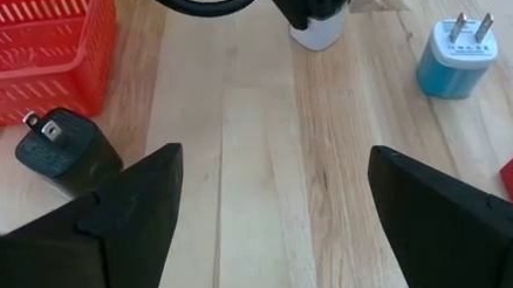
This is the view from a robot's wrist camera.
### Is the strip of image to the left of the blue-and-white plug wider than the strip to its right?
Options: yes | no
yes

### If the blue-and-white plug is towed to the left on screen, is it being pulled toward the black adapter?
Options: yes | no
yes

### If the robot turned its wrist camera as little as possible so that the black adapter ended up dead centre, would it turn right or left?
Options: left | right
left

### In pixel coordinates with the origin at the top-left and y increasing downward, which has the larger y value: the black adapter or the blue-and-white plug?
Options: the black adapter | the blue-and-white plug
the black adapter

